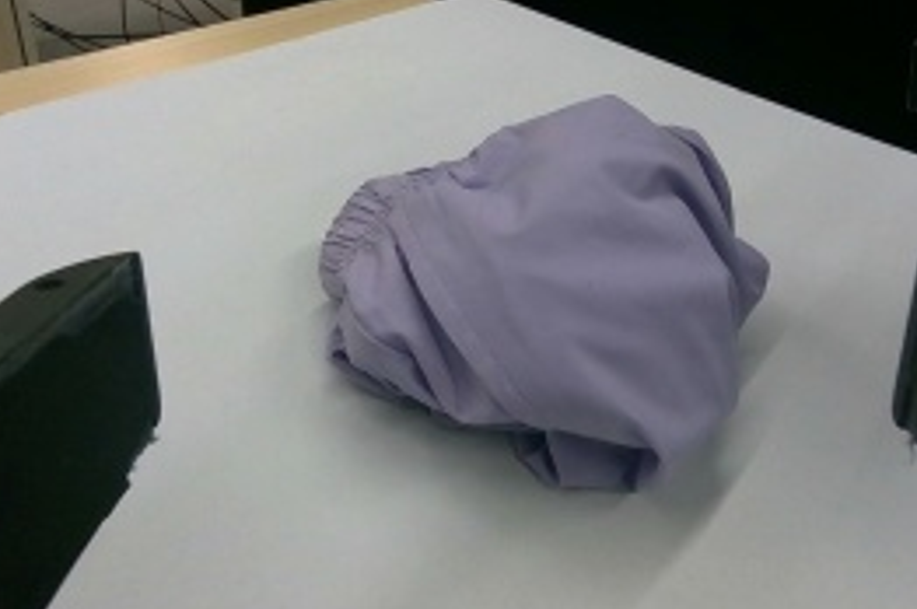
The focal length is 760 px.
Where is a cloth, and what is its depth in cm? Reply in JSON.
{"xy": [561, 257], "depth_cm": 22.7}
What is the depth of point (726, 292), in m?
0.231
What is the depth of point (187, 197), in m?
0.367
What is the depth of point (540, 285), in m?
0.222
